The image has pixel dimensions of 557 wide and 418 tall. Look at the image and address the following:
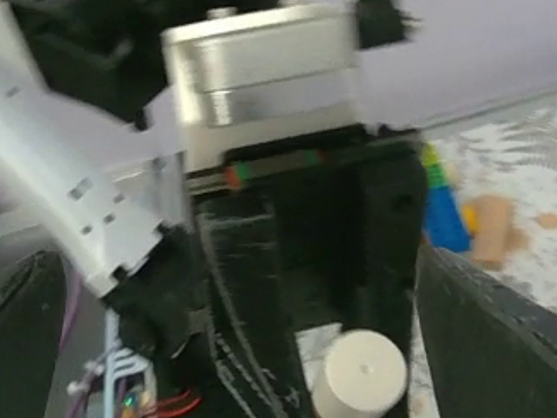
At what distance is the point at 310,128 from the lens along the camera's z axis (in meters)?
0.239

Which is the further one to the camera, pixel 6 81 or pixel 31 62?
pixel 6 81

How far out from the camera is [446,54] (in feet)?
2.732

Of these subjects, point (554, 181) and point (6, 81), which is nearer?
point (6, 81)

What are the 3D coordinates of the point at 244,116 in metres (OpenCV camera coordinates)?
(-0.009, -0.023, 0.186)

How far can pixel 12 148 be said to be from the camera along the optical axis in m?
0.512

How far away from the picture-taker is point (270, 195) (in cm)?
23.5

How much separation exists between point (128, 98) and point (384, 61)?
0.547 m

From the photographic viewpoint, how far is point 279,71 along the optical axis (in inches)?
7.25

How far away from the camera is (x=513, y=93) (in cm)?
85.2

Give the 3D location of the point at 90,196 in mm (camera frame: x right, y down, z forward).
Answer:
(-135, -9, 528)

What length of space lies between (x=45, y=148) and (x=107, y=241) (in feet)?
0.262

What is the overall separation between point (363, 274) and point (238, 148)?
0.058 metres

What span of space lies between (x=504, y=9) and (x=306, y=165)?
651mm

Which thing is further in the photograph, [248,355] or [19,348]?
[248,355]

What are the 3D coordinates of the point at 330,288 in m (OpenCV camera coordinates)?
(0.019, 0.029, 0.276)

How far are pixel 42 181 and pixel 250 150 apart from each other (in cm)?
32.1

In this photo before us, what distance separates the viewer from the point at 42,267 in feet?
0.431

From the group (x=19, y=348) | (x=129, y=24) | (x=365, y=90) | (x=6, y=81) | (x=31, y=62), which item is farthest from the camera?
(x=365, y=90)

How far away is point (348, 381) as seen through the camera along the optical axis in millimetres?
214

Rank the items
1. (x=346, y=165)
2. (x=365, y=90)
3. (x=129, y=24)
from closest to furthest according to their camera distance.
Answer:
1. (x=346, y=165)
2. (x=129, y=24)
3. (x=365, y=90)

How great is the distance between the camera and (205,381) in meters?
0.611

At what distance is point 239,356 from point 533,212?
0.484 m
